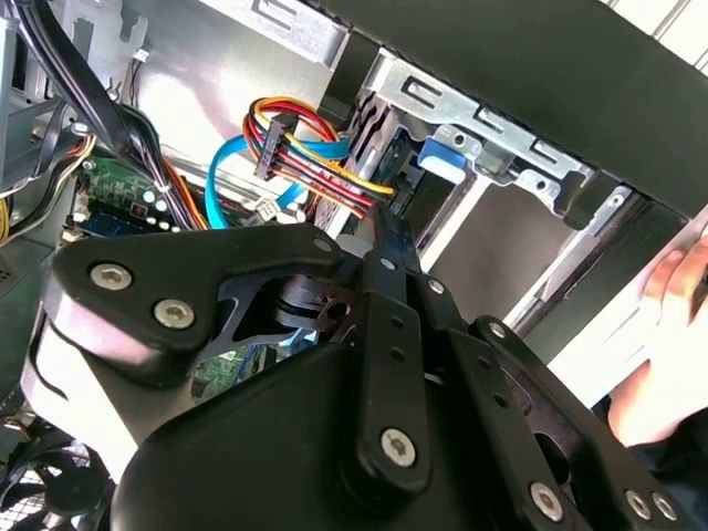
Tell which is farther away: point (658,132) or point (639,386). Comparing point (658,132) with point (639,386), the object at greater depth is point (639,386).
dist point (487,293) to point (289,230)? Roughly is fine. The direct distance between point (487,293) and point (289,230) works out to 153 millimeters.
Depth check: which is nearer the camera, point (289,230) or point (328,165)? Between point (289,230) and point (328,165), the one that comes first in depth is point (289,230).
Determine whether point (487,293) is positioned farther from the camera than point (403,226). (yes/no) Yes.
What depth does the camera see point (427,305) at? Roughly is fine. Point (427,305) is at a depth of 116 millimeters.
